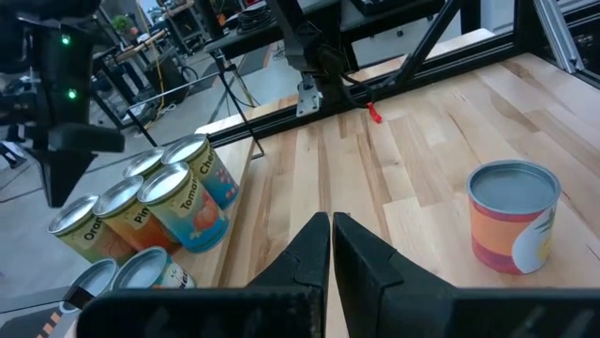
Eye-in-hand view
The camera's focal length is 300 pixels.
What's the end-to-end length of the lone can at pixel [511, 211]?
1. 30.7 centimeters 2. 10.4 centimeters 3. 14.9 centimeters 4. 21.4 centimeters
2.
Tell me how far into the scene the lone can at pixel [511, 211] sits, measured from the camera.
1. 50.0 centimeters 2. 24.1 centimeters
2.
